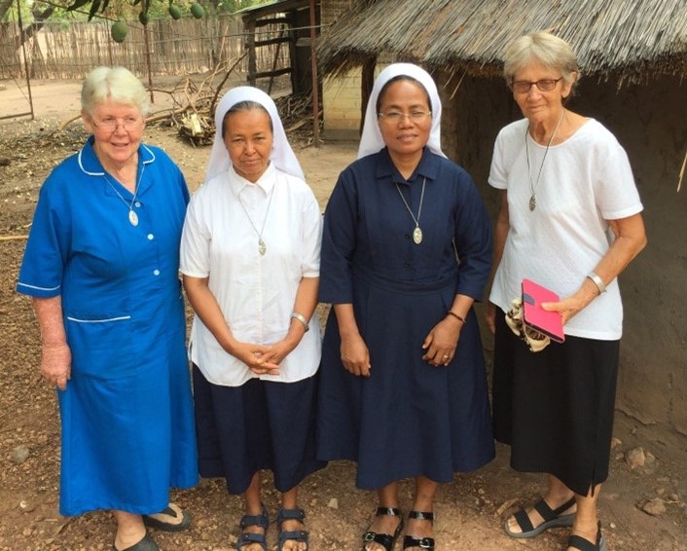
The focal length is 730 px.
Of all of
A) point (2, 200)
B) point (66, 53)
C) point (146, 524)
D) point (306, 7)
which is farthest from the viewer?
point (66, 53)

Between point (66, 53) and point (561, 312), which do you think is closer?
point (561, 312)

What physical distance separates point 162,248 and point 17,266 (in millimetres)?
4636

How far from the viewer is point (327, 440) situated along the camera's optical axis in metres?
2.92

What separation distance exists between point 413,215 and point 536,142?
1.65 feet

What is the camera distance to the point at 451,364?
2.79 metres

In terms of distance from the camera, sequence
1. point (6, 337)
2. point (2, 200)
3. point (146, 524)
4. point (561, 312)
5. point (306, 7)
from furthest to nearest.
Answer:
point (306, 7) → point (2, 200) → point (6, 337) → point (146, 524) → point (561, 312)

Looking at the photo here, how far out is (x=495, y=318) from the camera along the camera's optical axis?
2.94 metres

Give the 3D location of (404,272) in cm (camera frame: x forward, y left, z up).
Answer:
(266, -22, 1)

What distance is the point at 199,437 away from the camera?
2.99 metres

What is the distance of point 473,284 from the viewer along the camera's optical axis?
8.78 ft

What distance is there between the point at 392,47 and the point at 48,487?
8.96 feet

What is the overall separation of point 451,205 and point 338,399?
0.89 metres

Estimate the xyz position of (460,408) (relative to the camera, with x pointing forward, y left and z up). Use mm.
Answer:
(2840, -458, -519)

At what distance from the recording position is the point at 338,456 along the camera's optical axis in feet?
9.62

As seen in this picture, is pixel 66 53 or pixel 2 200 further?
pixel 66 53

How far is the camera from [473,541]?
3107 mm

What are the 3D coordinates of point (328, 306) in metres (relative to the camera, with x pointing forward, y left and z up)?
(5.93, 0.12, -0.25)

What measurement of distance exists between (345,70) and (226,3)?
27323 millimetres

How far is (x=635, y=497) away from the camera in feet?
11.1

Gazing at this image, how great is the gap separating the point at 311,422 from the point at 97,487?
896 mm

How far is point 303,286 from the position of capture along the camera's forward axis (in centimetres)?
275

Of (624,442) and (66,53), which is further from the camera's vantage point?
(66,53)
